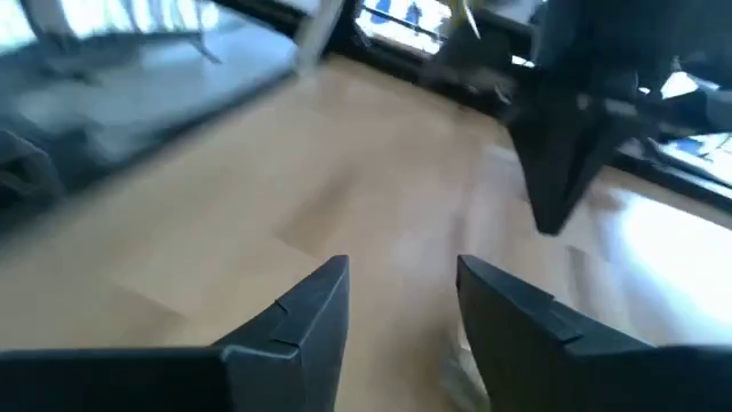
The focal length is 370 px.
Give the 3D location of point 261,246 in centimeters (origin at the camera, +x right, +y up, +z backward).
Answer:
(-7.0, -2.4, -22.9)

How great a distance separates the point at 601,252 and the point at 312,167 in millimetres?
265

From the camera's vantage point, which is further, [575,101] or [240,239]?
[240,239]

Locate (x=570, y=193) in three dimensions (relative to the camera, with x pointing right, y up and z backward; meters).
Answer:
(0.114, 0.008, -0.215)

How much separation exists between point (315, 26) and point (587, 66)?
34.6cm

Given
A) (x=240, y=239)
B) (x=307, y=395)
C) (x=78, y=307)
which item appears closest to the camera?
(x=307, y=395)

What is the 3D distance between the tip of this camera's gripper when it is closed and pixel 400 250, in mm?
154

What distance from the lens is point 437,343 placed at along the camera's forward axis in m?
0.21

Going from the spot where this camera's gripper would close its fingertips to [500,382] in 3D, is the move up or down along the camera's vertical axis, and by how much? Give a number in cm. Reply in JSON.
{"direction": "down", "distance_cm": 1.9}

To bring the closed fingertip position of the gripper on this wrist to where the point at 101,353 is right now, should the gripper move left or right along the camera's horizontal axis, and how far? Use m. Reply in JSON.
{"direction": "left", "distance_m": 0.036}

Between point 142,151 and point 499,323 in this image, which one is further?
point 142,151

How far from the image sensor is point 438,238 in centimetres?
28.2

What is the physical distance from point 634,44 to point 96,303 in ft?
0.95

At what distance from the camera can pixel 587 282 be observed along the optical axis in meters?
0.29

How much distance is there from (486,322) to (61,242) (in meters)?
0.22

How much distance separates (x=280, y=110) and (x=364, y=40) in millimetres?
223

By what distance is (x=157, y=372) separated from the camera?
0.03m

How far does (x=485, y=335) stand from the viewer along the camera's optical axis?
0.09 m

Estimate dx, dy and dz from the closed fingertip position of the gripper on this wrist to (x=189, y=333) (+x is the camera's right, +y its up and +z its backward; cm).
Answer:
(-10.0, -4.2, -6.8)

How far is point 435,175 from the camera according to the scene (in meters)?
0.35

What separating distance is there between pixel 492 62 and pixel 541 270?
17.4 centimetres

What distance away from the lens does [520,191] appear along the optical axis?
1.228 ft

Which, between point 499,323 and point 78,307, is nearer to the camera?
point 499,323

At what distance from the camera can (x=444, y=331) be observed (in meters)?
0.22

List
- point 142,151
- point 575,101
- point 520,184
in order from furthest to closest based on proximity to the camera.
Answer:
point 520,184, point 142,151, point 575,101

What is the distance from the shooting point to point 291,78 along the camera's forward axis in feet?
1.40

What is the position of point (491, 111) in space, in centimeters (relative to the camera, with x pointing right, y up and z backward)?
(15.9, 13.1, -50.4)
